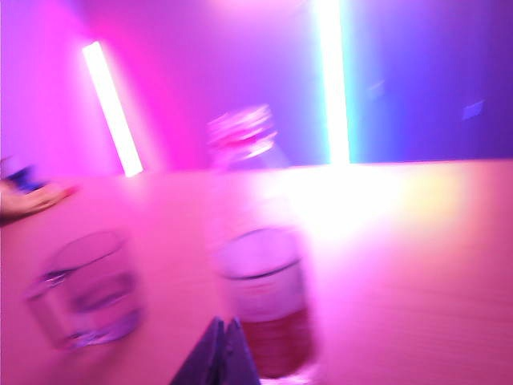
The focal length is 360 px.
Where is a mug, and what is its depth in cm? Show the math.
Location: (86, 290)
Opposite edges: (68, 243), (94, 345)
Apparent size = sqrt((94 - 68)^2 + (345 - 243)^2) = 105 px
Actual size ≈ 11.4 cm
Depth = focal length * actual size / apparent size = 360 * 11.4 / 105 = 39.1 cm
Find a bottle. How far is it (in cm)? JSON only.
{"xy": [256, 257], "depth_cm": 23.4}
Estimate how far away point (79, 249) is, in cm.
40.8
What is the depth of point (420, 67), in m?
1.627
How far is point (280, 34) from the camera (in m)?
1.796
